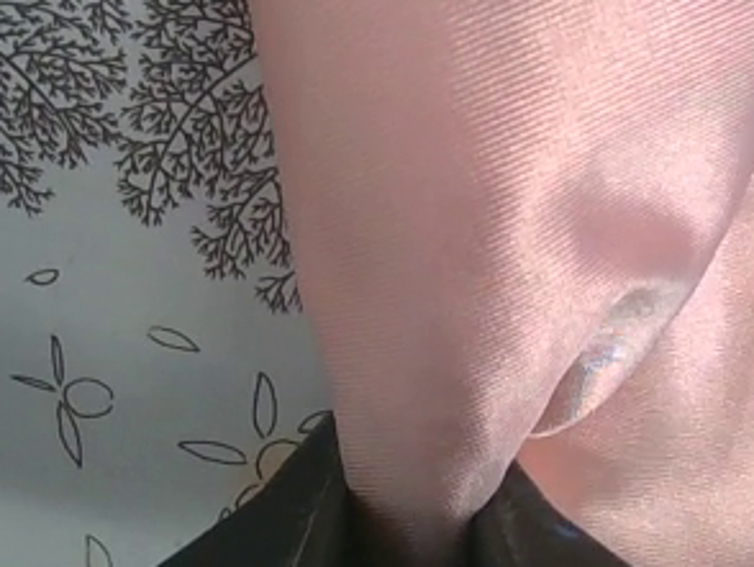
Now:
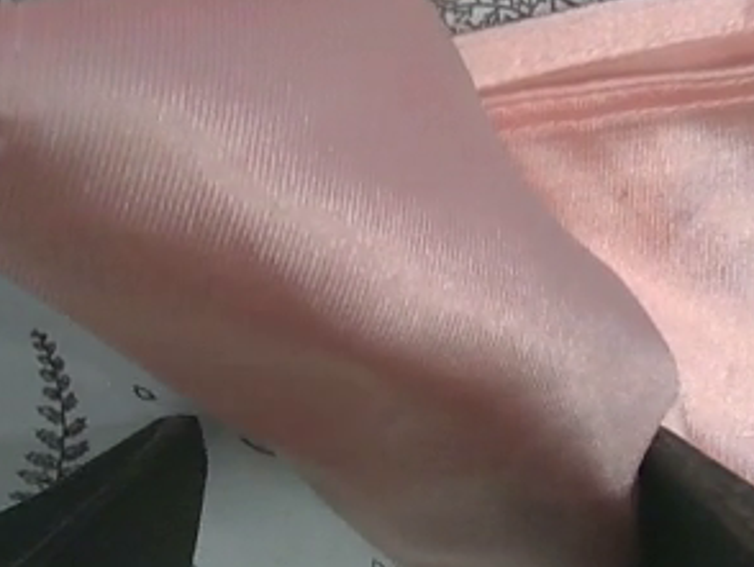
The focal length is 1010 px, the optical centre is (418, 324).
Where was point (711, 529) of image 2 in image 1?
on the gripper
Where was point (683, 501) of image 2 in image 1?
on the gripper
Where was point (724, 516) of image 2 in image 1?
on the gripper
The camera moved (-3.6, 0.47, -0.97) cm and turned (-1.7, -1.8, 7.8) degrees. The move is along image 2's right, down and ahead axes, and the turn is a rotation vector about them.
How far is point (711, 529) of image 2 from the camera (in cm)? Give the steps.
Match in image 1: it moves with the camera, so can't triangulate
Depth by eye ≈ 10.6 cm
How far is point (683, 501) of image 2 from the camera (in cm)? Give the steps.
Match in image 1: it moves with the camera, so can't triangulate
Depth by eye ≈ 11.7 cm
